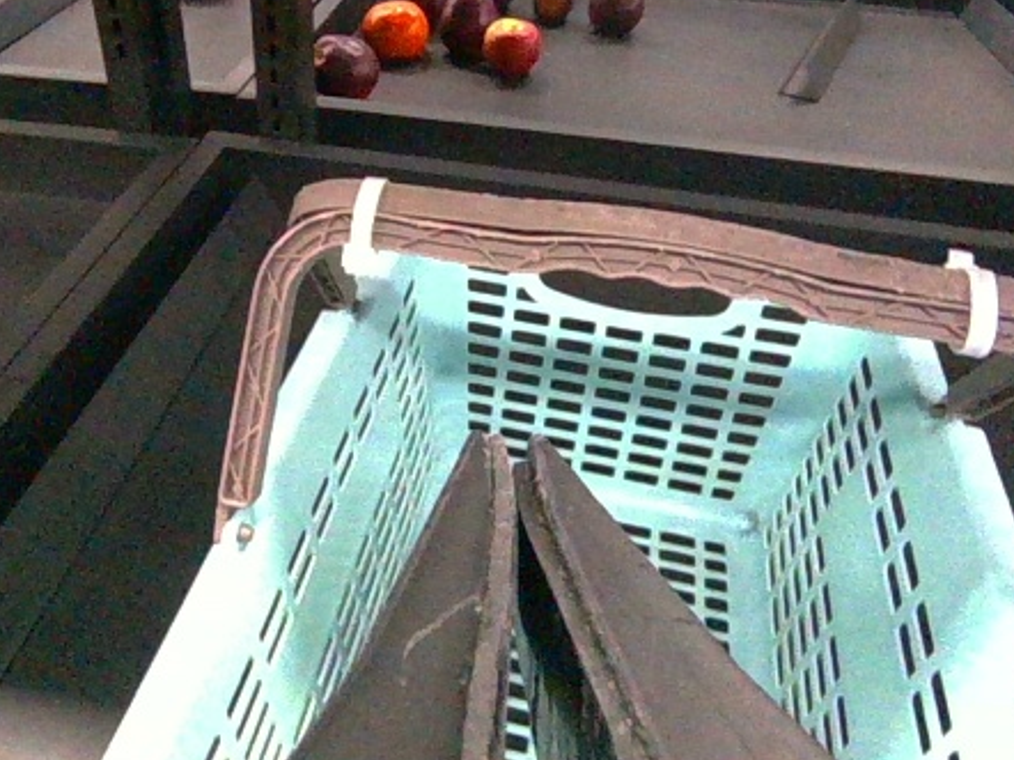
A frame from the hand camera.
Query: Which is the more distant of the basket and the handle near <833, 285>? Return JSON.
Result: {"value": "basket"}
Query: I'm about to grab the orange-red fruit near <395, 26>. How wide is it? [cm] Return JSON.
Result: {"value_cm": 8.5}
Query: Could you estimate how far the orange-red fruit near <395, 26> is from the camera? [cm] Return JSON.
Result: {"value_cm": 116.0}
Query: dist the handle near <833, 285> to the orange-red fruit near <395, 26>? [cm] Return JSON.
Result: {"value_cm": 94.0}
